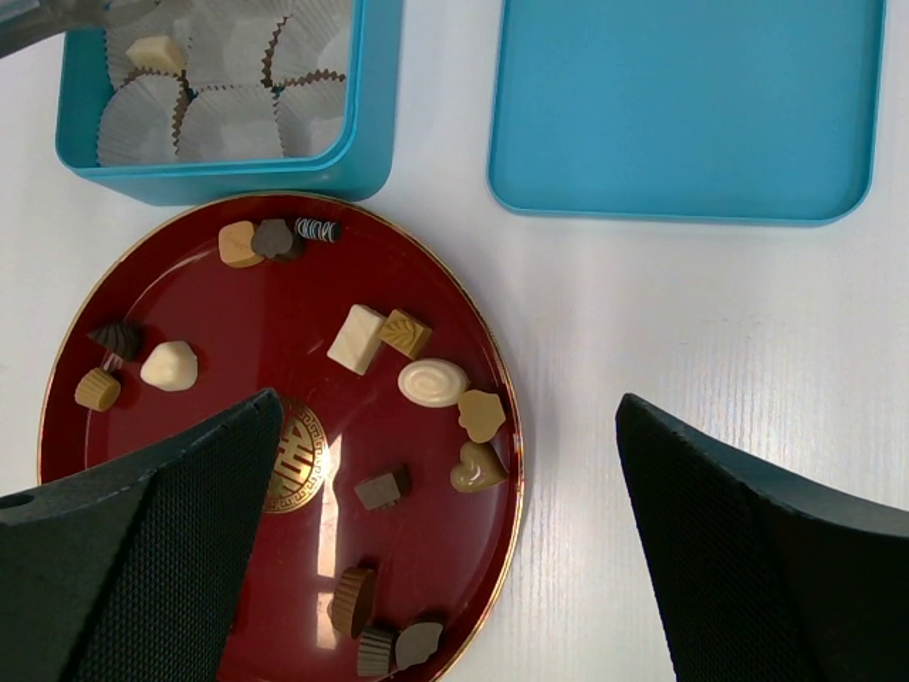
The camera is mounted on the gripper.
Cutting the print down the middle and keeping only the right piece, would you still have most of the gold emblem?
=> no
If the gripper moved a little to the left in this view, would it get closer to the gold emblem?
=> yes
